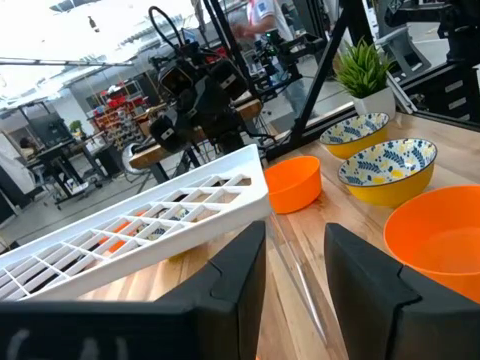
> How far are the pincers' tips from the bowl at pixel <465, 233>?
10.9 inches
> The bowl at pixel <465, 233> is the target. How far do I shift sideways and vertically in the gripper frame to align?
right by 7.1 inches; down by 3.9 inches
